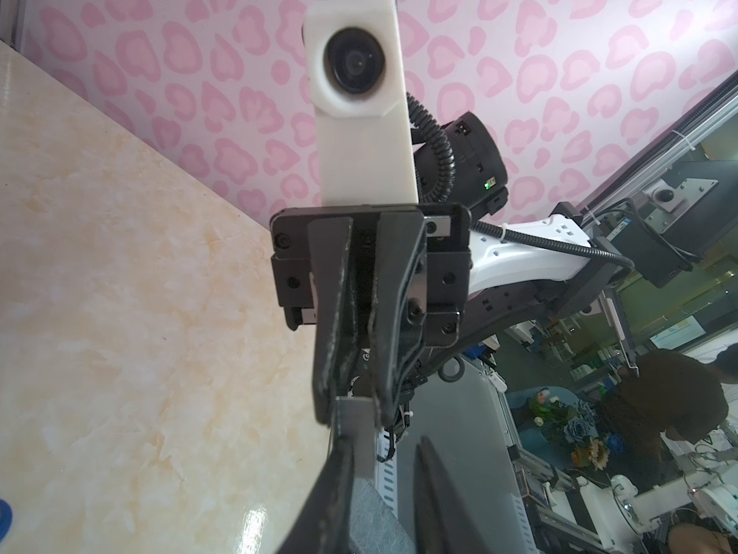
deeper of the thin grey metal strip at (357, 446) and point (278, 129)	Point (278, 129)
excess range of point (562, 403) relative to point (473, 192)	109.7 cm
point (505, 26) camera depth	50.9 cm
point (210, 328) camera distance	44.9 cm
